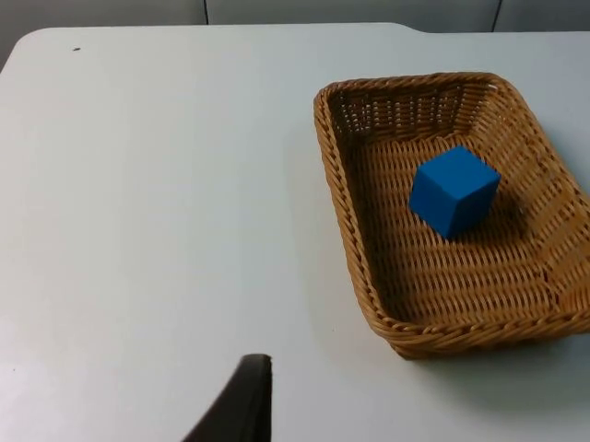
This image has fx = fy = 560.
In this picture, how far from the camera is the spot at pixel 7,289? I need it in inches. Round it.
19 inches
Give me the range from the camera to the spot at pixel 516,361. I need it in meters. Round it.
0.44 meters
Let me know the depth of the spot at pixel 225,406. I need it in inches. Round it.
3 inches
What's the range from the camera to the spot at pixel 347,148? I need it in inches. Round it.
23 inches
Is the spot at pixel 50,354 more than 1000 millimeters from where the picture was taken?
no
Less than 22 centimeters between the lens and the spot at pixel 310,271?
no
